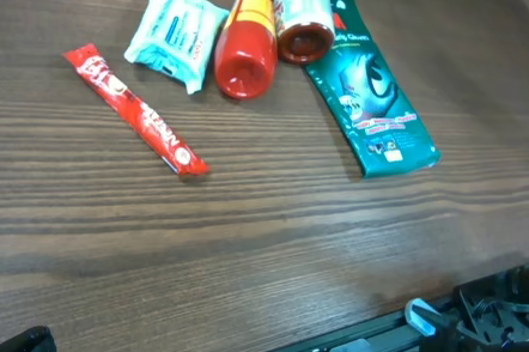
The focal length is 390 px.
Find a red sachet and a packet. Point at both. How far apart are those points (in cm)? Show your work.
Red sachet: pixel (141, 117), depth: about 33.0 cm
Packet: pixel (174, 40), depth: about 35.4 cm
Offset in the image plane: about 8.0 cm
Depth offset = 35.4 - 33.0 = 2.4 cm
Straight-line distance = sqrt(offset in the image plane^2 + depth offset^2) = sqrt(8.0^2 + 2.4^2) = 8.4 cm
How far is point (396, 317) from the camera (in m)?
0.36
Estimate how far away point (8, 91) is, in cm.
30.8
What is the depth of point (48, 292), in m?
0.27
